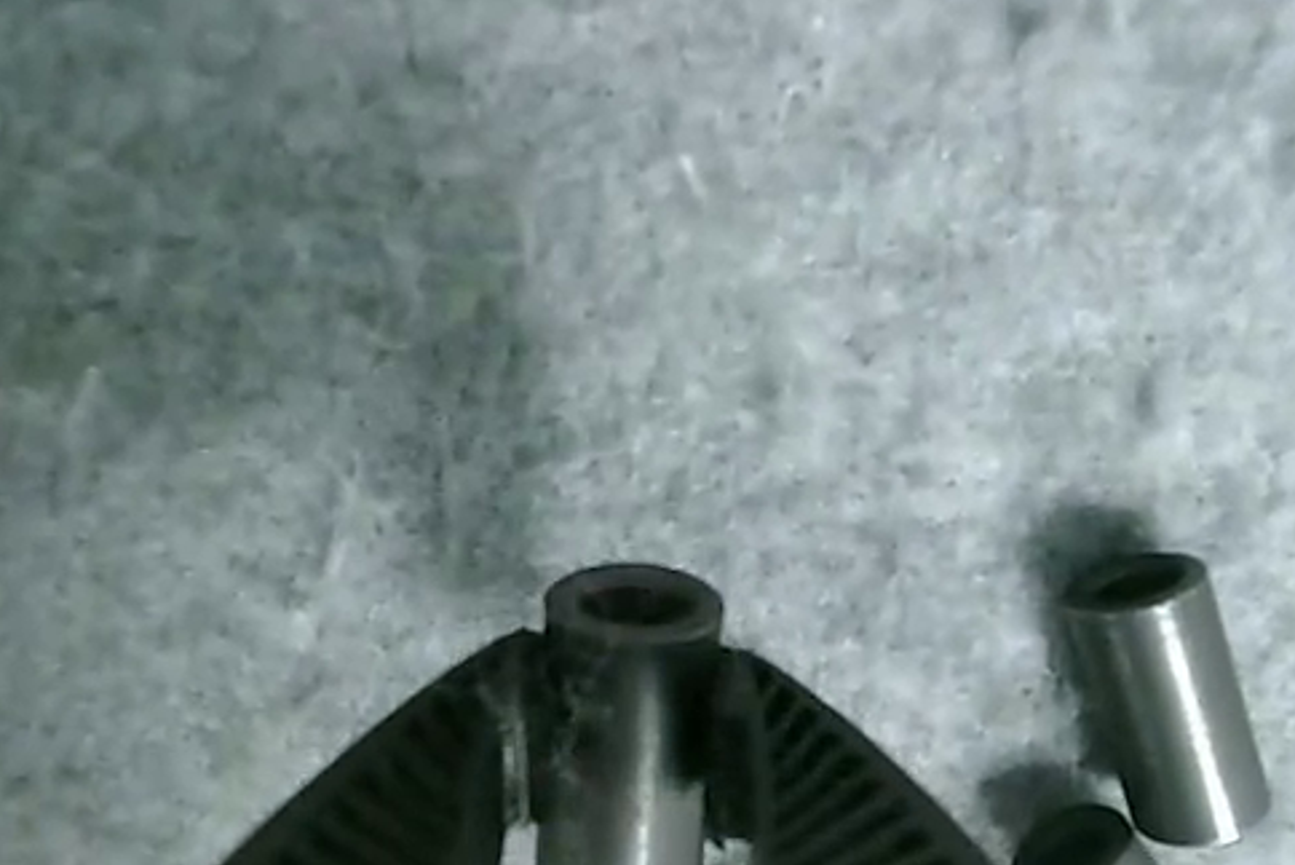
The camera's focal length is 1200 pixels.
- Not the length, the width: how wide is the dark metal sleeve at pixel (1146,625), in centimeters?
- 1.6 centimetres
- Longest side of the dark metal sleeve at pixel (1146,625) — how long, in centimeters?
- 3.7 centimetres
